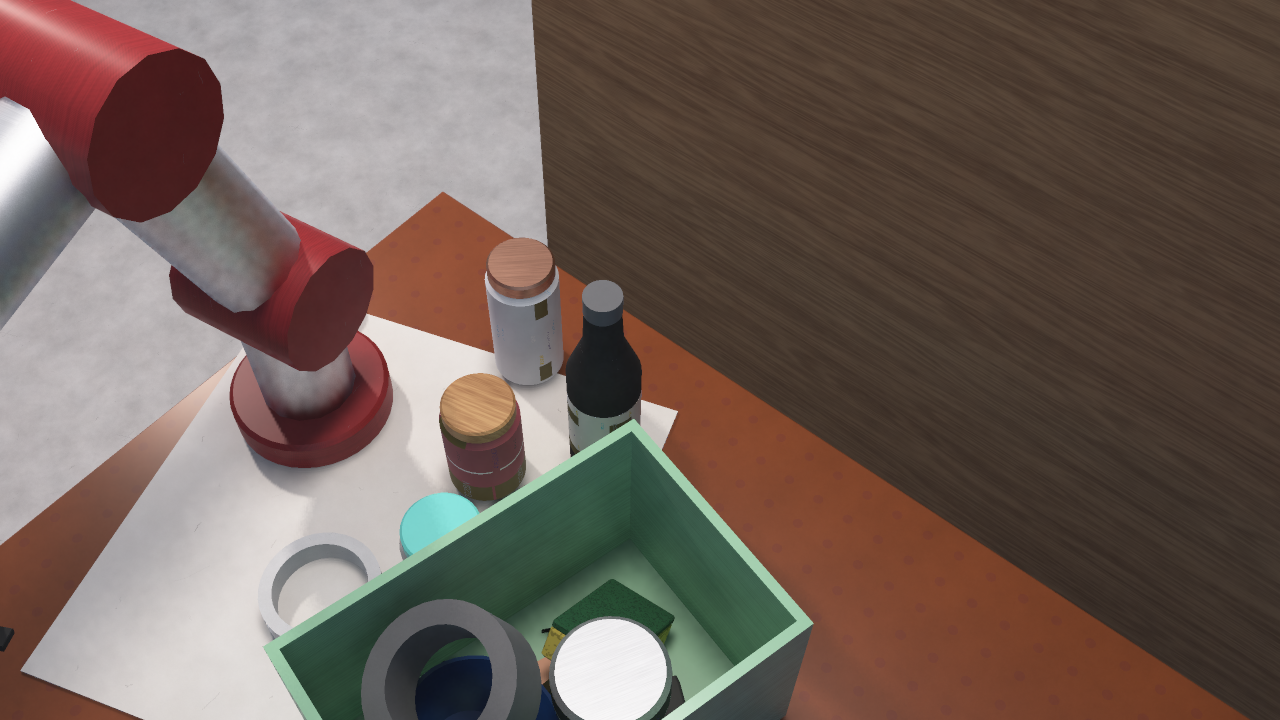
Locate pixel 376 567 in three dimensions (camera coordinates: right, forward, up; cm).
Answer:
(-21.2, 101.6, -16.7)

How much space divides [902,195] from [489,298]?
14.41 inches

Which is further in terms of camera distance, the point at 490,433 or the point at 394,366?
the point at 394,366

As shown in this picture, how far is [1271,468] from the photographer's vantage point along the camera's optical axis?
101.8 cm

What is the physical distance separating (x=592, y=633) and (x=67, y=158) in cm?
45.4

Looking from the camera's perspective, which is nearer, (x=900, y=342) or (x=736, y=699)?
(x=736, y=699)

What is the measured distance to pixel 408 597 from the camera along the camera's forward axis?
34.78 inches

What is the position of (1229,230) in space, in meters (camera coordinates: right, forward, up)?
(0.419, 0.898, 0.092)

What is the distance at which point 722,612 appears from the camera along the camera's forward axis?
0.95m

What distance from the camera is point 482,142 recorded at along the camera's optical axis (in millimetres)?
2344

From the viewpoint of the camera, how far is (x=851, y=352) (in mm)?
1290

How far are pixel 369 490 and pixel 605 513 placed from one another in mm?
225

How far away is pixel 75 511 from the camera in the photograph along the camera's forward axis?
3.516ft

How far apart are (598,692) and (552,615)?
0.17 m

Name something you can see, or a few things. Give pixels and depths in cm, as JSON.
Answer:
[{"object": "bottle", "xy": [601, 370], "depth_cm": 96.0}, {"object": "jar", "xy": [482, 436], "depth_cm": 99.7}]

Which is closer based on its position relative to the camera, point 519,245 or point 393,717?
point 393,717

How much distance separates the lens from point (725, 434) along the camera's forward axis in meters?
1.13

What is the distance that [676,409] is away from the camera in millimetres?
1141
